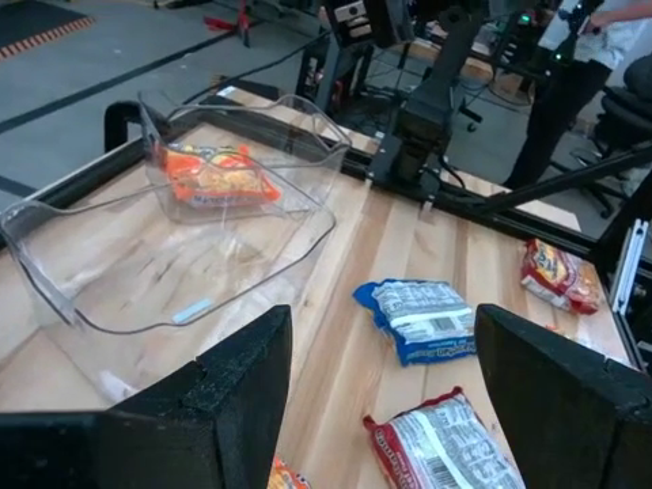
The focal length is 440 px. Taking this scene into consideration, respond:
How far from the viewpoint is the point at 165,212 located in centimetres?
59.0

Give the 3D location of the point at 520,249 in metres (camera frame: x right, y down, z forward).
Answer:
(0.343, 0.008, 0.756)

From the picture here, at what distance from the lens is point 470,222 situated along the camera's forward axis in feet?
2.583

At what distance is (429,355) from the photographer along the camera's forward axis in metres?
0.481

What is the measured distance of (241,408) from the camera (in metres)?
0.068

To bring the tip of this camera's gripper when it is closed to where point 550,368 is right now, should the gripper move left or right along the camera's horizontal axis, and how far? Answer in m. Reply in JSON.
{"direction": "right", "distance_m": 0.023}

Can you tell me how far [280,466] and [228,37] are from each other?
533.4cm

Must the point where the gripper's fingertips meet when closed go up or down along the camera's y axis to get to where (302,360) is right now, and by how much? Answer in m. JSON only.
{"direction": "down", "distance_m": 0.100}

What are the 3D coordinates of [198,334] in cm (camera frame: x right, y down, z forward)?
(-12.8, 9.1, 44.8)

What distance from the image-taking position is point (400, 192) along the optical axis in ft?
2.544

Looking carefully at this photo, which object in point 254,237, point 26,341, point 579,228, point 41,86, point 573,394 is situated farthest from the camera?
point 41,86

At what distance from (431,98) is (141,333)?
538mm

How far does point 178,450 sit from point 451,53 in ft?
2.327

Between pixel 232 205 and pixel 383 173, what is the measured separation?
29.5 cm

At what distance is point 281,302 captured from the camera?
512 mm

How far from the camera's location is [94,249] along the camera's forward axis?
0.509 metres

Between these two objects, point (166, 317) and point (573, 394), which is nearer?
point (573, 394)

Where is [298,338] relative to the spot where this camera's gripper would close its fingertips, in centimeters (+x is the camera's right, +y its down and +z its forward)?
(-4.5, 8.2, 36.7)

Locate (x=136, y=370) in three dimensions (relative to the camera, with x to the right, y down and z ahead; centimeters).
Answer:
(-17.1, 11.4, 40.2)

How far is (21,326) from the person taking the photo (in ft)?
1.342

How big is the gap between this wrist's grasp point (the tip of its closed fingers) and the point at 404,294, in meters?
0.428

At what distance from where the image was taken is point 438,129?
0.686 meters

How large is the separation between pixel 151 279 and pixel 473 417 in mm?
367

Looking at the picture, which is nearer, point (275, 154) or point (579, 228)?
point (275, 154)

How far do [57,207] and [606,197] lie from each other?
160.29 inches

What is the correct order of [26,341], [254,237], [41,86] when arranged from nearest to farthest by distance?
[26,341], [254,237], [41,86]

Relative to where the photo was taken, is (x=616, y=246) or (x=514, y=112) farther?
(x=514, y=112)
